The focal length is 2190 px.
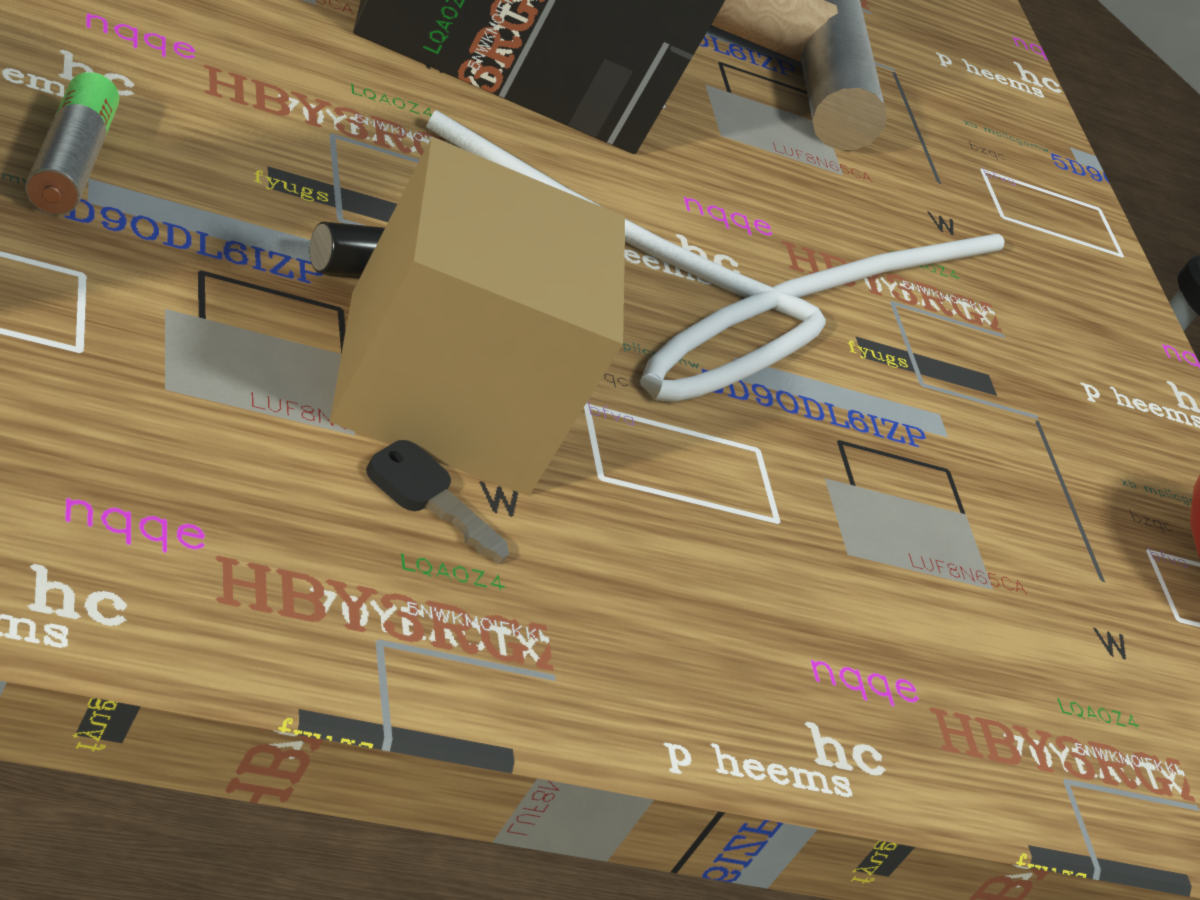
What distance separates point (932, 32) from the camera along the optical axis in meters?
0.915

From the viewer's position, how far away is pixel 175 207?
60.1 cm

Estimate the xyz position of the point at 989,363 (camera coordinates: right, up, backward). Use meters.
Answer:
(0.132, 0.029, -0.741)

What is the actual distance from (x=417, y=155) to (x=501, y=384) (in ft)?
0.463

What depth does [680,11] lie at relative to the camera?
0.697 metres

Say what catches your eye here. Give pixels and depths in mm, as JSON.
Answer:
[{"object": "cube", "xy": [482, 318], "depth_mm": 544}]

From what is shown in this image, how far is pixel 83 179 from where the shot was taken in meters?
0.573

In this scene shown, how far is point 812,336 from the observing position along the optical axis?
69.3cm

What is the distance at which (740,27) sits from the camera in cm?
81.6

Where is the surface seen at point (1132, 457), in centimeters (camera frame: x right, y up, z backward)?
(17.9, -0.3, -74.0)

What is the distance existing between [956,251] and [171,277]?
311 mm

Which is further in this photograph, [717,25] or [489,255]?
[717,25]

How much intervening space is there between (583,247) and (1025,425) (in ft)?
0.702

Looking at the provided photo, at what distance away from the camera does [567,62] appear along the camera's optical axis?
0.710 meters

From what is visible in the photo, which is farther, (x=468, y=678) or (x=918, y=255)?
(x=918, y=255)

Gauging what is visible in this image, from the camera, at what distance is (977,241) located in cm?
78.6

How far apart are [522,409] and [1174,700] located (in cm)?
22.5

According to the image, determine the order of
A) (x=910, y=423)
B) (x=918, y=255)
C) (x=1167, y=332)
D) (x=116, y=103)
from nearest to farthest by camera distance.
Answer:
1. (x=116, y=103)
2. (x=910, y=423)
3. (x=918, y=255)
4. (x=1167, y=332)
